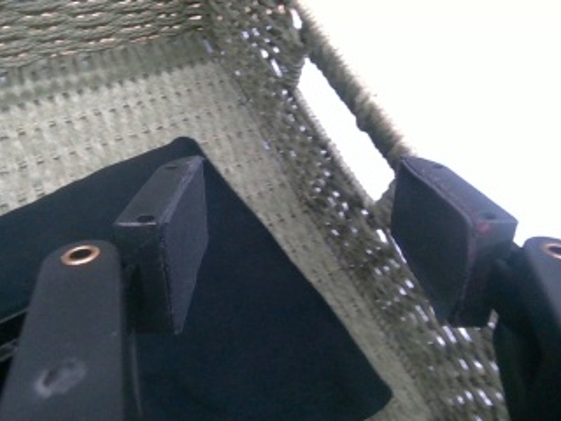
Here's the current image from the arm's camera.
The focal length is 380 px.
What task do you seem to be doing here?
Handling a cloth in a basket

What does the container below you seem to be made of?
Woven wicker-like strands

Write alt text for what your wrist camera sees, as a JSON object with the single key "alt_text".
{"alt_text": "A robot gripper's two dark fingers above a dark cloth lying in a woven basket"}

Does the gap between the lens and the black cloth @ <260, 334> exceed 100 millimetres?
yep

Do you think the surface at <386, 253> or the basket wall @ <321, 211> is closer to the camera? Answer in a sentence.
It's the surface at <386, 253>.

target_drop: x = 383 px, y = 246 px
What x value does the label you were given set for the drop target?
The label sets x to 383 px.

